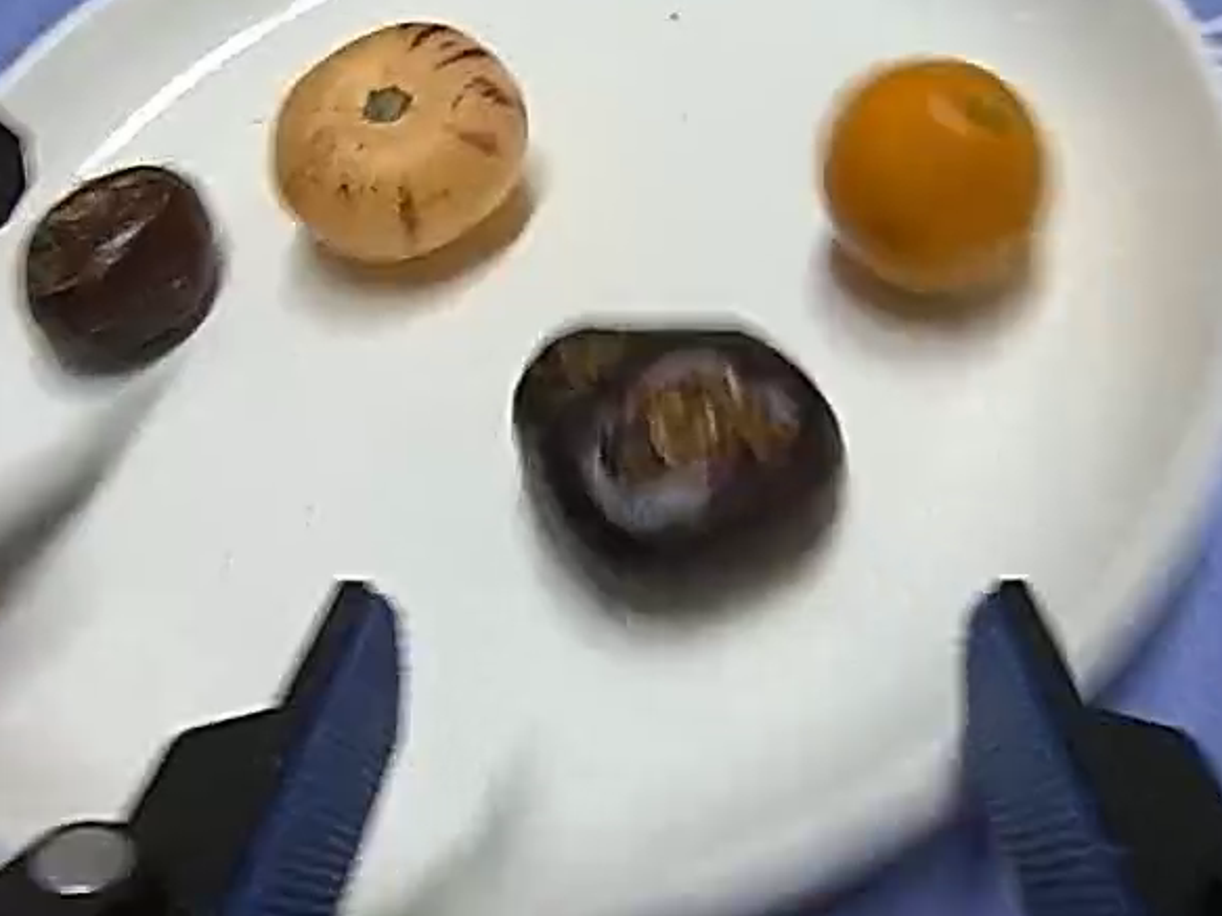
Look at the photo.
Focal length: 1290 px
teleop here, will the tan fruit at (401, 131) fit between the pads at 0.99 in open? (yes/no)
no
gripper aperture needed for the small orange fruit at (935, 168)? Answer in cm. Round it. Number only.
3
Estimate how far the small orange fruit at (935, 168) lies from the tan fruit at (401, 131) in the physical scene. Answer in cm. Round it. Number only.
9
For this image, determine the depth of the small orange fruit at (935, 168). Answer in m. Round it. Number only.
0.19
